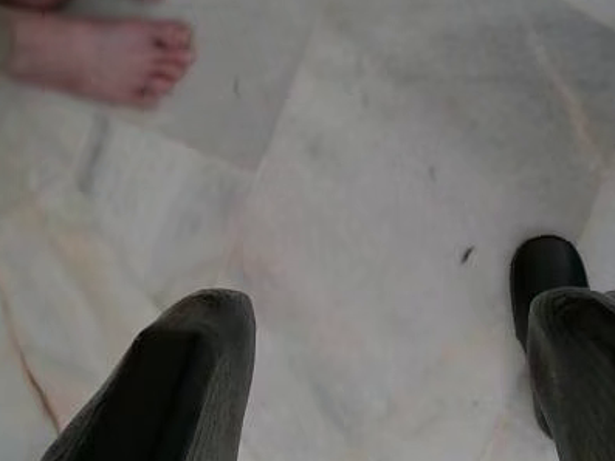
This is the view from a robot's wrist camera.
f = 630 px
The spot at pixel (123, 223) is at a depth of 0.717 metres.
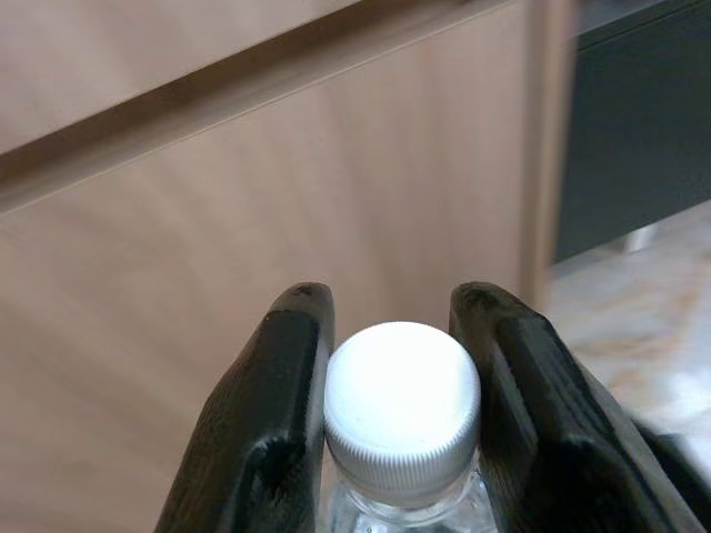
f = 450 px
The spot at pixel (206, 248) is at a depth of 0.226 metres.
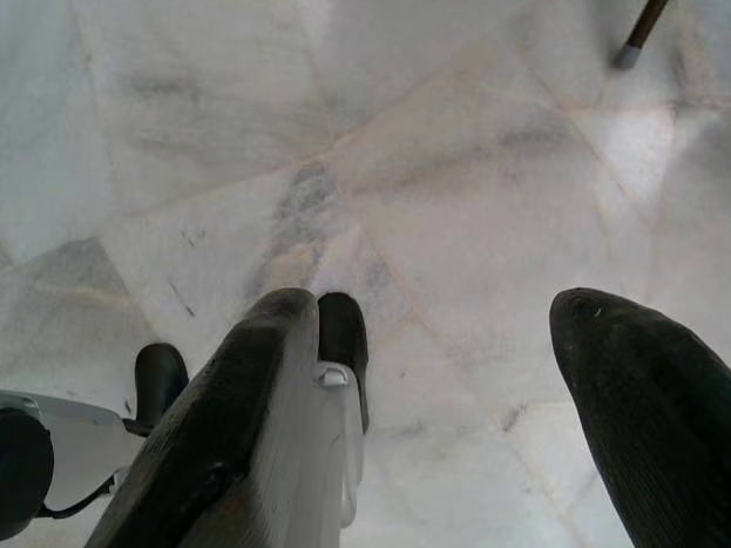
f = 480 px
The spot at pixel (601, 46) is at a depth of 0.629 metres.
